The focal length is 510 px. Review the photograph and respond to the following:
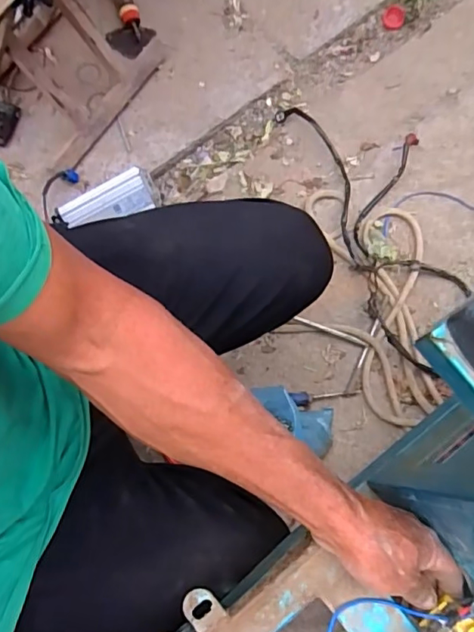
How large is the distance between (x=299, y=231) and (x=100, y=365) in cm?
28.8

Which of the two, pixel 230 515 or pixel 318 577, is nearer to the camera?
pixel 318 577

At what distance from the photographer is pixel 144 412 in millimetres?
357

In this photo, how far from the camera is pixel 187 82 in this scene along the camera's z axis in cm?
98.5

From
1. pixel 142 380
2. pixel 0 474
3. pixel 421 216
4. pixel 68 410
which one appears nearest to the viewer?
pixel 142 380

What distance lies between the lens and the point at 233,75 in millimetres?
991

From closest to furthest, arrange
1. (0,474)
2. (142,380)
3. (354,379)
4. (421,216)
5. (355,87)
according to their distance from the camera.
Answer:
(142,380)
(0,474)
(354,379)
(421,216)
(355,87)

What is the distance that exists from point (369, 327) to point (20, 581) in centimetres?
60.8

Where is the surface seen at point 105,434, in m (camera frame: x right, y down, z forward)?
(-0.141, 0.130, 0.528)

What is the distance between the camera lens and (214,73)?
0.990 metres

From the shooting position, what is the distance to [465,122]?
0.952 metres

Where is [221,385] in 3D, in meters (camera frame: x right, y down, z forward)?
(-0.012, 0.054, 0.365)

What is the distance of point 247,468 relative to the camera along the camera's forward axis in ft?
1.221

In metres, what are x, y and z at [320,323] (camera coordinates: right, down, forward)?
(0.136, 0.020, 0.839)

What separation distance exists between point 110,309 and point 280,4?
0.939m

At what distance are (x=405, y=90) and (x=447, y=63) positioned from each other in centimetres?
9.3

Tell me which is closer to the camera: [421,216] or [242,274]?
[242,274]

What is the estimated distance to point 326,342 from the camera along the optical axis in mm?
832

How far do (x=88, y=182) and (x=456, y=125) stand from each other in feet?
2.169

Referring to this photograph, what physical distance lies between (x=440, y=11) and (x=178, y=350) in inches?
40.33

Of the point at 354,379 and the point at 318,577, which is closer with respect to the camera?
the point at 318,577

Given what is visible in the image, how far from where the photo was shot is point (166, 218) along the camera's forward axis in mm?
540

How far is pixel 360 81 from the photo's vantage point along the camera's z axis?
1.010 metres
